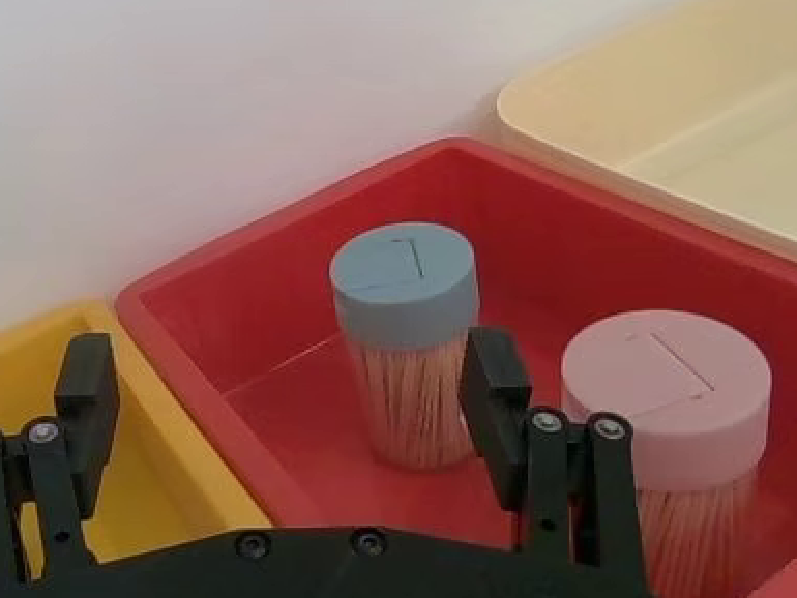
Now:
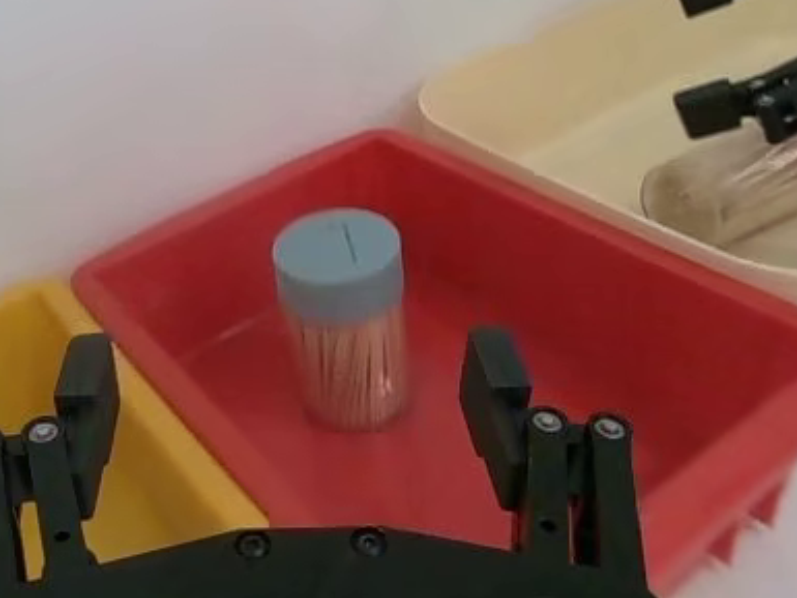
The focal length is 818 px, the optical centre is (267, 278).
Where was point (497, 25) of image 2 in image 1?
[580, 24]
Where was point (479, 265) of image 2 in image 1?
[564, 284]
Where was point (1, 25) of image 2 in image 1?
[35, 31]
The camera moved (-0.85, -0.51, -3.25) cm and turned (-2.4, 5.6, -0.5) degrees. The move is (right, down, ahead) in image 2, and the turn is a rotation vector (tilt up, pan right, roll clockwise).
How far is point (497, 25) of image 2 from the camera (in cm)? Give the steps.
In image 1: (580, 24)
Lens distortion: small
With the camera's turn undone = (580, 24) rotated by (2.4, -5.6, 0.5) degrees = (497, -3)
Shift in y = -3 - 25 = -28 px
Pixels from centre = -3 - 278 = -281 px
Depth = (focal length × move down - pixels from centre × move ahead) / shift = (818 × (-0.51) - (-281) × (-3.25)) / (-28) = (-417.18 - 913.25) / (-28) = -1330.43 / (-28) = 47.5 cm
